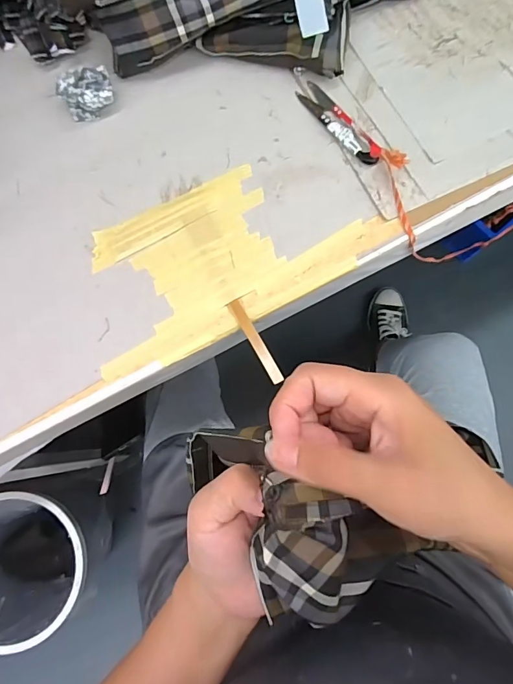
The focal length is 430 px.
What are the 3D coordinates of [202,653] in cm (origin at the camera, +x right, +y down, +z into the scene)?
(-3.2, 18.4, 25.3)

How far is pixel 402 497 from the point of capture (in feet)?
0.605

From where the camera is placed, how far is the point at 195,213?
0.384 m

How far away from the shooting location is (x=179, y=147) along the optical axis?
15.81 inches

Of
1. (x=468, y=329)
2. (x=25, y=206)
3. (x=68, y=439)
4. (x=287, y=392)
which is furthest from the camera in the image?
(x=468, y=329)

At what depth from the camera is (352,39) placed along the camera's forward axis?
0.420 m

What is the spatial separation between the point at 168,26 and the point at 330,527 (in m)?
0.423

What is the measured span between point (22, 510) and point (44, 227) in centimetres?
66.8

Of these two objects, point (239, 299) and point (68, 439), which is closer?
point (239, 299)

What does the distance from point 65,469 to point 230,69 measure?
708 millimetres

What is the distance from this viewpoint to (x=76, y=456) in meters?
0.734

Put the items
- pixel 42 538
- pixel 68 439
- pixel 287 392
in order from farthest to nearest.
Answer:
1. pixel 42 538
2. pixel 68 439
3. pixel 287 392

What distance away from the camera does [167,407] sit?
24.05 inches

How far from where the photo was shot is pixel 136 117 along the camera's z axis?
41.0 centimetres

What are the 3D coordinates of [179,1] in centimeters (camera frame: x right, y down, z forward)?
(-6.6, -29.2, 36.8)

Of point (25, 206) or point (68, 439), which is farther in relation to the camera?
point (68, 439)

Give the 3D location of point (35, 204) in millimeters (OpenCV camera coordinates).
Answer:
(-204, -127, 394)

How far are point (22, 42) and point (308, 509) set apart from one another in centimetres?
51.6

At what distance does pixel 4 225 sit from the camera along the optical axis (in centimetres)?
39.0

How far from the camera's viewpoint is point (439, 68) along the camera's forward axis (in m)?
0.410

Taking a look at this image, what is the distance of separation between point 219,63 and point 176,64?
0.042m

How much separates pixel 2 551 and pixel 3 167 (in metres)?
0.806
